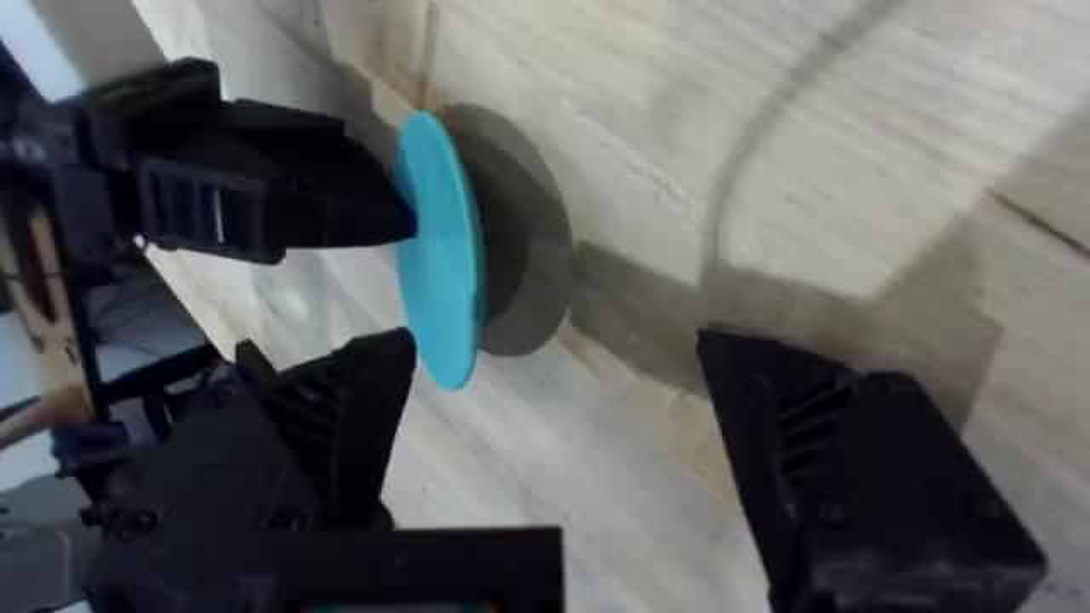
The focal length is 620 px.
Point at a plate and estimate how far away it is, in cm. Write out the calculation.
Pixel: (440, 256)
Edge pixels: (440, 121), (440, 385)
Span in the image = 385 - 121 = 264 px
Real span ≈ 10.9 cm
Depth = focal length * real span / span in the image = 620 * 10.9 / 264 = 25.6 cm
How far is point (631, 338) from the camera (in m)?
0.24
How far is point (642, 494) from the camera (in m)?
0.26
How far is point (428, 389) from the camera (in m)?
0.35
